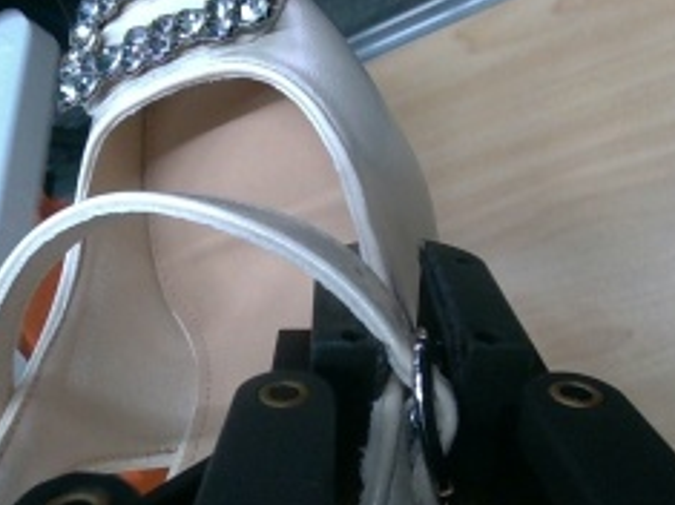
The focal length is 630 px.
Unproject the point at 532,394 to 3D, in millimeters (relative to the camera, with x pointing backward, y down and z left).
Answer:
(-73, 17, -23)

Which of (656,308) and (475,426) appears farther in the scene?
(656,308)

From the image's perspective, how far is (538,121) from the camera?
29.8 centimetres

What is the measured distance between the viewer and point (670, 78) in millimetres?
273

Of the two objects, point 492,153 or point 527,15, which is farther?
point 527,15

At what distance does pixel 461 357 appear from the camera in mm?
79

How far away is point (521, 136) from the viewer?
0.30m

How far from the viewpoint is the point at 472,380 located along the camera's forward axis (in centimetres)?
7.7

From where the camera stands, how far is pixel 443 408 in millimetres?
82

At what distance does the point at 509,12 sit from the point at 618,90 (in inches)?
3.11

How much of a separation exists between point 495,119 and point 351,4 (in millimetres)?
1100

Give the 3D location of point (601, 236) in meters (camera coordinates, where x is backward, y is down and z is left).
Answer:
(-0.262, -0.006, -0.111)

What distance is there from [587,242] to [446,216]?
0.07m

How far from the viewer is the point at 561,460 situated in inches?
2.46

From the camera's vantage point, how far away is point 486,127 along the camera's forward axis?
0.31 m

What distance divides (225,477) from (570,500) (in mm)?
34

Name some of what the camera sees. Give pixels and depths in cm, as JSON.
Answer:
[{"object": "cream slingback sandal", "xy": [228, 213], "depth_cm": 9.0}]

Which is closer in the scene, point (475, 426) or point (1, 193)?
point (475, 426)
